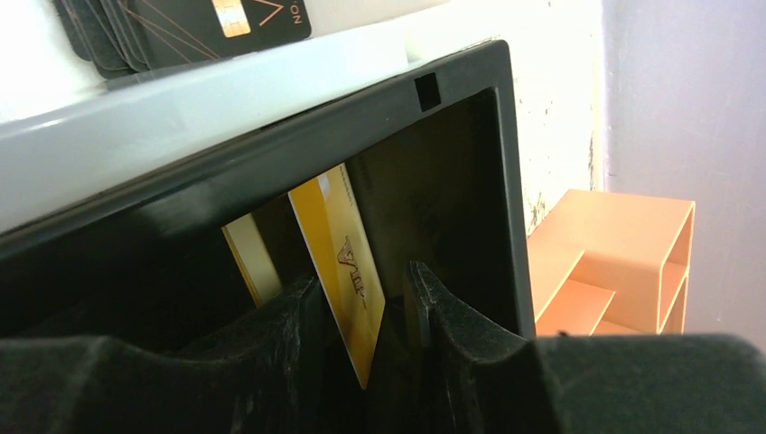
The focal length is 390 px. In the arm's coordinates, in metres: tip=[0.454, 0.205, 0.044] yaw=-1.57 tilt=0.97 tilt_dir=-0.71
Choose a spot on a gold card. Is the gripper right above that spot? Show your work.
Gold card: pixel (343, 262)
Where the gripper would land: (355, 263)
Error right in the picture ≈ -0.008 m
Error up in the picture ≈ 0.003 m
Picture right, in the arm's axes = (cos(yaw), sin(yaw)) = (cos(-1.57), sin(-1.57)) = (0.001, -1.000)
Picture up, in the arm's axes = (-sin(yaw), cos(yaw)) = (1.000, 0.001)
Move = error right × picture right + error up × picture up = -0.008 × (0.001, -1.000) + 0.003 × (1.000, 0.001) = (0.003, 0.008) m
New position = tip + move = (0.454, 0.205) + (0.003, 0.008) = (0.457, 0.213) m
Distance to move = √(0.003² + 0.008²) = 0.009 m
Lined up (within 0.02 m)? 0.009 < 0.02, so yes
